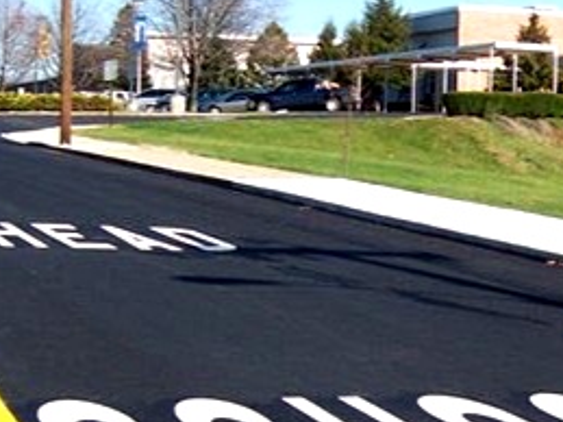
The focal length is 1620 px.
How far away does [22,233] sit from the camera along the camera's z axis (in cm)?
1804

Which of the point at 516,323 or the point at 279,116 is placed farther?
the point at 279,116

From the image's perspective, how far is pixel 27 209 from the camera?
21284mm

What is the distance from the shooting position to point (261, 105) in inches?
2852

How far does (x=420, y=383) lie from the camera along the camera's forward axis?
9.94 meters

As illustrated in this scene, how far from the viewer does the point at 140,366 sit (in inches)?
395

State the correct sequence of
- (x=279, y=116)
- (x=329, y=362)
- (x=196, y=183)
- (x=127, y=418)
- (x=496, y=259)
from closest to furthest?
(x=127, y=418), (x=329, y=362), (x=496, y=259), (x=196, y=183), (x=279, y=116)

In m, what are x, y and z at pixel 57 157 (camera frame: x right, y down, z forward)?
(-4.86, -1.15, 35.52)

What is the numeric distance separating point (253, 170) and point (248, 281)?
16725 millimetres

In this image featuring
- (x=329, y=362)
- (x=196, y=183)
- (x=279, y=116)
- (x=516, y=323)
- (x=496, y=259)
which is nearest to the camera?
(x=329, y=362)

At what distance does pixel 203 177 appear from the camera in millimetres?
29214

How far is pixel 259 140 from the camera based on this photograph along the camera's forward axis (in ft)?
153

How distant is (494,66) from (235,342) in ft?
203

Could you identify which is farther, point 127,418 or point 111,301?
point 111,301

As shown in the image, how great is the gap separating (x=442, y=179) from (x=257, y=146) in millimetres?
9908

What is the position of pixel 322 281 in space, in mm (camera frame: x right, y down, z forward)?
(380, 651, 14872)

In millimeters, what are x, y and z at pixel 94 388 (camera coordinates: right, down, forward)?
(-1070, 1016, 9304)

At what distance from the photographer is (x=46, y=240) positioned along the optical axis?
1747 centimetres

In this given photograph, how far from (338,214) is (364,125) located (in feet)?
99.3

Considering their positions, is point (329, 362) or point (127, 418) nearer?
point (127, 418)

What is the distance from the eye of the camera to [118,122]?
56177 mm

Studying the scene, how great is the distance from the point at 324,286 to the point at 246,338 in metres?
3.27

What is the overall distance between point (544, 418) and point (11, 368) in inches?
126
